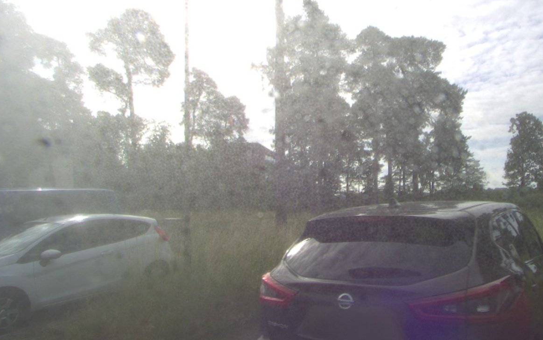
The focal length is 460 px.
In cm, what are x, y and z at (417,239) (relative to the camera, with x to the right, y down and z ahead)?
(86, 39, 259)

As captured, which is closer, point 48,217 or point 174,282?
point 174,282

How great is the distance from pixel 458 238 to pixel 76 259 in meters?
6.19

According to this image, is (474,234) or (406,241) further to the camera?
(406,241)

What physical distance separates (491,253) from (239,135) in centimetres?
6760

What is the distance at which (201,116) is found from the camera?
71.0 m

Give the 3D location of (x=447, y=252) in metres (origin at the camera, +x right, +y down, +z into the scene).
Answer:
(1.17, 0.52, 2.88)

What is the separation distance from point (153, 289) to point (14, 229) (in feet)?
9.56

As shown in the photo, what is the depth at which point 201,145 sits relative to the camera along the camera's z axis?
237ft

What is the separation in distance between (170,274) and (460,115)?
44419 millimetres

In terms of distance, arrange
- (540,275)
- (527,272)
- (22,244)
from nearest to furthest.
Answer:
(527,272)
(540,275)
(22,244)

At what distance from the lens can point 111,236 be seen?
25.6 ft

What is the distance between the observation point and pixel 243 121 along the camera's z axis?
69.2 m

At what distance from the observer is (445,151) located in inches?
1772

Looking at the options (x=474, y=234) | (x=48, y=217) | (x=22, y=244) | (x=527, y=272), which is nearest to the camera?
(x=474, y=234)

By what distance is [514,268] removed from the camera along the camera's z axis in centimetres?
257

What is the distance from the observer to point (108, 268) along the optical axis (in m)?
7.61

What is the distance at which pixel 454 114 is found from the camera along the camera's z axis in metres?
46.2

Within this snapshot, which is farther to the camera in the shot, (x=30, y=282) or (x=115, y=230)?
(x=115, y=230)

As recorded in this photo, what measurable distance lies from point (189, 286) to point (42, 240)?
2436 mm

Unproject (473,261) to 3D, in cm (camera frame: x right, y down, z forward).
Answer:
(109, 47, 233)

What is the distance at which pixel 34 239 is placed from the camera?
687 cm

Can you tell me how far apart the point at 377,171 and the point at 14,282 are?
45.3 metres
